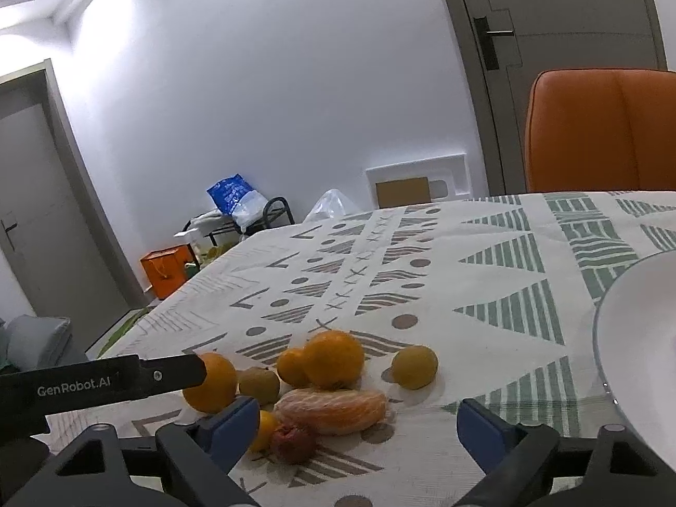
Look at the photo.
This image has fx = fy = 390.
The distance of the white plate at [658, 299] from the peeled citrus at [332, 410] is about 21 centimetres.
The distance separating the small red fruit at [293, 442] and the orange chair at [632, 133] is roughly 75 centimetres.
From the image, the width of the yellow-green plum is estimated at 3 centimetres.
